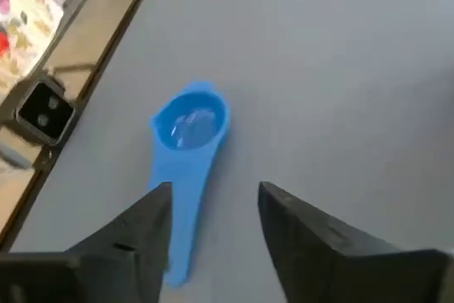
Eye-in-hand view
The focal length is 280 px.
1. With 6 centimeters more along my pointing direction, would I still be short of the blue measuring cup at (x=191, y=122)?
yes
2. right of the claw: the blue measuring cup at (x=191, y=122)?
no
